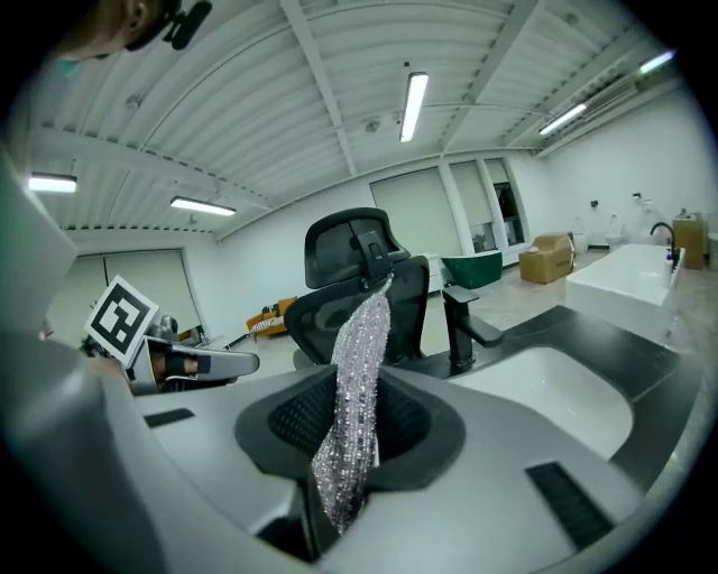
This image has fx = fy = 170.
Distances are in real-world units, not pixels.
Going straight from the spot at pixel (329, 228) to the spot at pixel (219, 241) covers 490.5 centimeters.
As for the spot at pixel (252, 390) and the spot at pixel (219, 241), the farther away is the spot at pixel (219, 241).
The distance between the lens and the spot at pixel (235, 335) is 371.0 centimeters.
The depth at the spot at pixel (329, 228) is 45.3 centimeters.
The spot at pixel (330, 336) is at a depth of 47.7 centimeters.
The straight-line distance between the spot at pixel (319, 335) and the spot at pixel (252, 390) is 41.1 centimeters.
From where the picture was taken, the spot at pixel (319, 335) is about 45.8 centimeters away.
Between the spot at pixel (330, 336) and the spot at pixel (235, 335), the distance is 460.3 centimeters.
